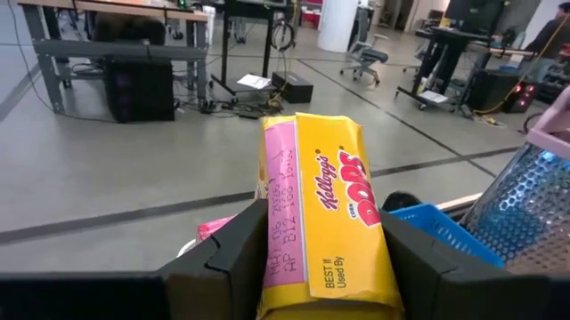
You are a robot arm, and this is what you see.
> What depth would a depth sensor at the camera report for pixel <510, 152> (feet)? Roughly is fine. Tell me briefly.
10 feet or so.
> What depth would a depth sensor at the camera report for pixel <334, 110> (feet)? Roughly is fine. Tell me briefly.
11 feet or so.
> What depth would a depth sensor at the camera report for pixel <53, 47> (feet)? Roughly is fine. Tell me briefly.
7 feet or so.
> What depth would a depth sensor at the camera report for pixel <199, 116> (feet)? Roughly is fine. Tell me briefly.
9 feet or so.
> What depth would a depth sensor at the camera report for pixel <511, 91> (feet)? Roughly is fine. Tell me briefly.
13 feet or so.
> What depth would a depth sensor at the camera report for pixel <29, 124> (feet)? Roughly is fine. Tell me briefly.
7 feet or so.
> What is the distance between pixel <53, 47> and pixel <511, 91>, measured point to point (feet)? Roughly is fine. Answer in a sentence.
I'd say 17 feet.
